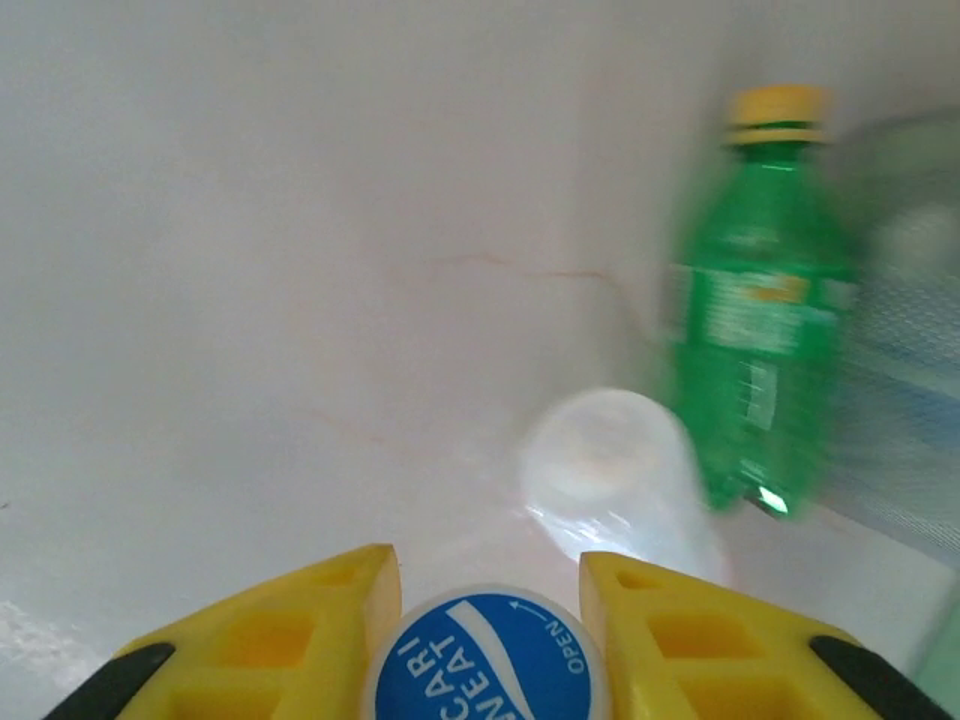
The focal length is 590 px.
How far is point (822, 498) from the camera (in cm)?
26.9
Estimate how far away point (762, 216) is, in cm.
21.1
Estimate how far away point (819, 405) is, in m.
0.227
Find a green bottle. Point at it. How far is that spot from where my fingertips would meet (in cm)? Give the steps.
Where the fingertips would meet: pixel (490, 578), depth ≈ 9.4 cm
Green bottle: pixel (758, 345), depth ≈ 21.1 cm
Ahead = object depth - fingertip depth = 21.1 - 9.4 = 11.7 cm
Right of the fingertips ≈ 9.8 cm
Down from the fingertips ≈ -4.0 cm
Total distance = √(ahead² + right² + down²) = √(11.7² + 9.8² + (-4.0)²) = 15.8 cm
